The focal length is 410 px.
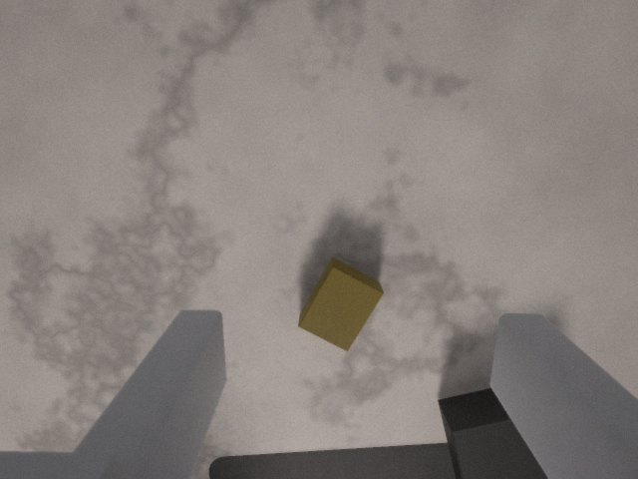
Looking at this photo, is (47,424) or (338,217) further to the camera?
(47,424)

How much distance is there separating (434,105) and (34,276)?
0.183 metres

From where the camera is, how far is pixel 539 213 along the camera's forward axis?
166 millimetres

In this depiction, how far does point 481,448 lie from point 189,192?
0.161 meters

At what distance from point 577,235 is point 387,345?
0.092 meters

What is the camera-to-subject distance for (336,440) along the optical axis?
19.4 cm

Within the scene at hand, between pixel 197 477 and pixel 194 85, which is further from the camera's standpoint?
pixel 197 477

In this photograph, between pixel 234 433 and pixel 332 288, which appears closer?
pixel 332 288

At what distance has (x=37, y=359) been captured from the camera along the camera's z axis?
0.610 ft

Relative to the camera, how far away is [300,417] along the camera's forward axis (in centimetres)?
19.1

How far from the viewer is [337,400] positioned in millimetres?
189

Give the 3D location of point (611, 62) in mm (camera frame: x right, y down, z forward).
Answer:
(110, -67, 152)

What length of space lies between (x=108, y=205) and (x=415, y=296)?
5.33 inches

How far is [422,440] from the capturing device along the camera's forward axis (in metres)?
0.193

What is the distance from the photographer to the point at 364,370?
185mm

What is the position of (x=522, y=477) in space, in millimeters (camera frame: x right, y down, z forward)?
(86, 101, 172)

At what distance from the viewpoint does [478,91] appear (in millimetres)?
156
